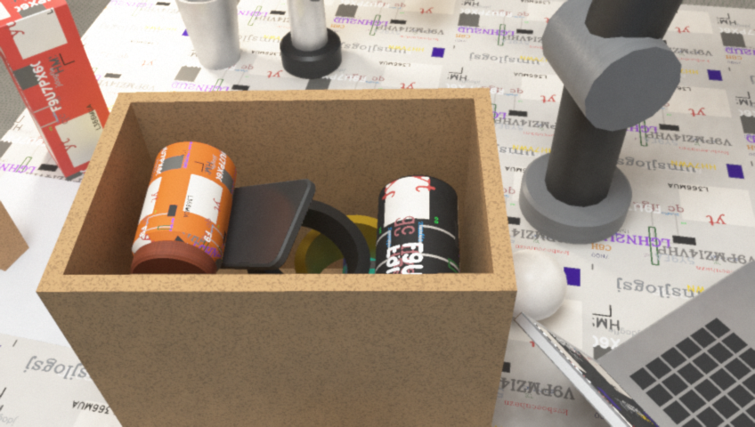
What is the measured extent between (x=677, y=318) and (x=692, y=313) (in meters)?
0.01

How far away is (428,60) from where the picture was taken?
38.24 inches

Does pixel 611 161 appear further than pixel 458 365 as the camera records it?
Yes

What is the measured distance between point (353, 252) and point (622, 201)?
0.31 meters

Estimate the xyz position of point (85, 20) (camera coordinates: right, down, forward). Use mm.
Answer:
(-942, -623, 2324)

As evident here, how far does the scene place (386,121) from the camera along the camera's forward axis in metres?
0.59

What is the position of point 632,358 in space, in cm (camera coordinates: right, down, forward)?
(22.7, 13.0, 64.1)

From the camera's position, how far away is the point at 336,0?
1.08m

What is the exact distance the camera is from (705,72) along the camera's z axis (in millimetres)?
935

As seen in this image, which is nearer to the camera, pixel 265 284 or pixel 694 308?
pixel 265 284

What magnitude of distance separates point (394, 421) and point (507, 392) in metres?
0.12

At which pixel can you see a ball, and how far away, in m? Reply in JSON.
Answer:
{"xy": [538, 284], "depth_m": 0.640}

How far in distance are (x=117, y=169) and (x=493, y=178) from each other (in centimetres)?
28.3

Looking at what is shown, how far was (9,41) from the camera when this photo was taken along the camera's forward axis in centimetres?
69.7

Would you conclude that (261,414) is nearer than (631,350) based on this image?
Yes

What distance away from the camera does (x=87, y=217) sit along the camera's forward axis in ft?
1.63

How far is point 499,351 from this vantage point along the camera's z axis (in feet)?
1.62

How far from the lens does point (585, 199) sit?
2.385ft
